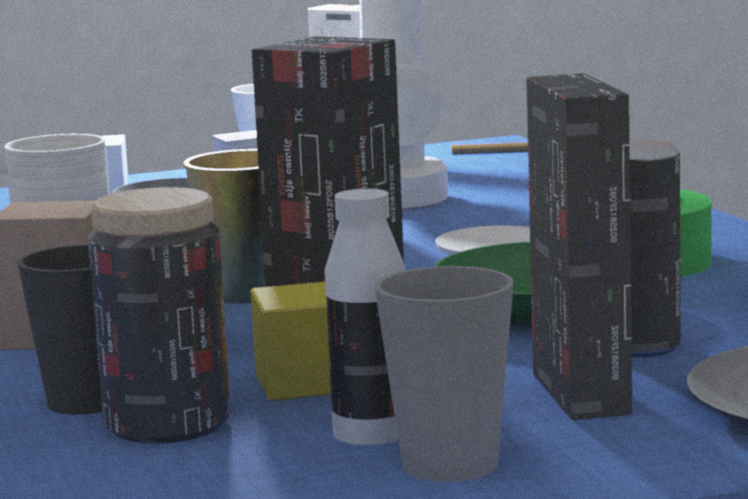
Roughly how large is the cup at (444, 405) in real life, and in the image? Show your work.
True size ≈ 11.9 cm
Edge pixels: (444, 267), (444, 481)
Apparent size = 481 - 267 = 214 px
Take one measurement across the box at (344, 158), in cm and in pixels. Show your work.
True size ≈ 9.7 cm
Edge pixels: (257, 163), (399, 155)
Apparent size = √((399 - 257)² + (163 - 155)²) = 142 px
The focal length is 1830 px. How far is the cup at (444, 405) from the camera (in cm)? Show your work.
Depth = focal length × true size / apparent size = 1830 × 11.9 / 214 = 101.8 cm
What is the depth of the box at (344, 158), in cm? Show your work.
Depth = focal length × true size / apparent size = 1830 × 9.7 / 142 = 125.0 cm
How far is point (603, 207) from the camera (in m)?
1.034
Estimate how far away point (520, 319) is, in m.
1.250
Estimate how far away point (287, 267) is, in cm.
123.9
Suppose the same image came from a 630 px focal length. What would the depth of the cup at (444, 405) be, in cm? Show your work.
Depth = focal length × true size / apparent size = 630 × 11.9 / 214 = 35.0 cm
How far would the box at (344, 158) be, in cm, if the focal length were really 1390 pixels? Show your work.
Depth = focal length × true size / apparent size = 1390 × 9.7 / 142 = 95.0 cm
